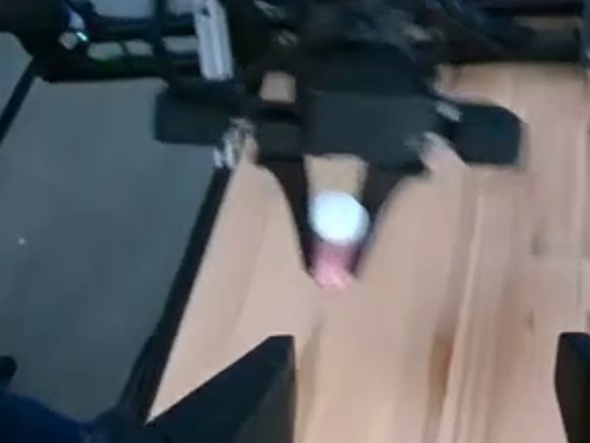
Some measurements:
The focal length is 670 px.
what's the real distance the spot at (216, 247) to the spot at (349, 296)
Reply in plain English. Roughly 5.3 in in a straight line.
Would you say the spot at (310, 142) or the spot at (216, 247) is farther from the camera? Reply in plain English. It's the spot at (216, 247).
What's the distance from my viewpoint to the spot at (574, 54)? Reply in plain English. 20.5 in from the camera.
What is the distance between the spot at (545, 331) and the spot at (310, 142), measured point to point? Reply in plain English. Best guess: 9.3 in.
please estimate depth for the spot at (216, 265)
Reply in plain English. Somewhere near 22.4 in.
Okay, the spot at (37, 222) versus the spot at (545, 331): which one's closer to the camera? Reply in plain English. The spot at (545, 331), by the look of it.
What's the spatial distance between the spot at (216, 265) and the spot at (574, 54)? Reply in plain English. That's roughly 13.5 in.
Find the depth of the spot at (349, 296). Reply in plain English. It's roughly 19.9 in from the lens.
